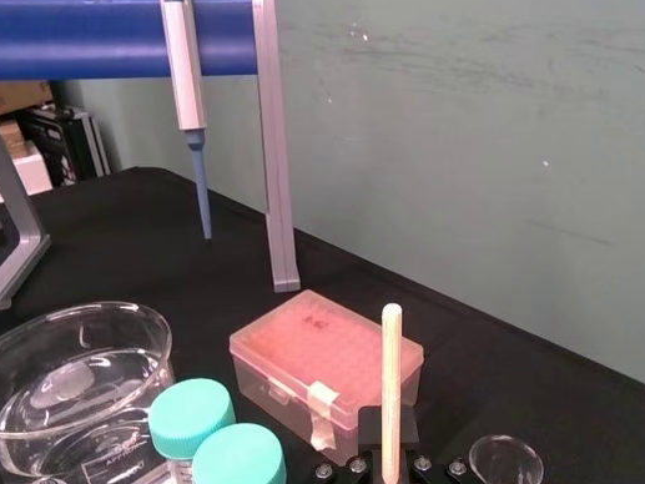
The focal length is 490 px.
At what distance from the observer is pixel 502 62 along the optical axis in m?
0.63

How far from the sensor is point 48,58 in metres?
0.42

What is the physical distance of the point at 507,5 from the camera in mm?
601

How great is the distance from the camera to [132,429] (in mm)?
230

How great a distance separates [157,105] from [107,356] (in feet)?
3.90

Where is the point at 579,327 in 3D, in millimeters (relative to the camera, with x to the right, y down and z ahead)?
(375, 125, 689)

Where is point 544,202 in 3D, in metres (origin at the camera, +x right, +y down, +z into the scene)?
(0.307, -0.055, 0.659)

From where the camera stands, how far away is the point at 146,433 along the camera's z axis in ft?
0.77

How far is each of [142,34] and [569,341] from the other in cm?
67.8

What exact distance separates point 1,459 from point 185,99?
293mm

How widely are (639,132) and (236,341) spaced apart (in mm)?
512

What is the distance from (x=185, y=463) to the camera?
20.8 cm

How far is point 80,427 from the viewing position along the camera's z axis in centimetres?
21.3

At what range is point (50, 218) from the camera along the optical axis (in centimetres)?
67.1

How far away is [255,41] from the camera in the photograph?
0.44 meters

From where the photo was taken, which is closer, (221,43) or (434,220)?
(221,43)

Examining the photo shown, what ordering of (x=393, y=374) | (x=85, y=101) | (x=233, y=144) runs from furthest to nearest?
(x=85, y=101) → (x=233, y=144) → (x=393, y=374)

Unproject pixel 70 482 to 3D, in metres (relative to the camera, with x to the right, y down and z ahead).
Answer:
(-0.112, 0.107, 0.226)

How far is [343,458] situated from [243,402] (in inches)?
3.79

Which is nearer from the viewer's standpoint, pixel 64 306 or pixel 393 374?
pixel 393 374

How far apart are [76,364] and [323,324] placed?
0.16 meters

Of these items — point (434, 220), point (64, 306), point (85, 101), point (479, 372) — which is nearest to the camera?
point (479, 372)

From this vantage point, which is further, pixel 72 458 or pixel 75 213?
pixel 75 213
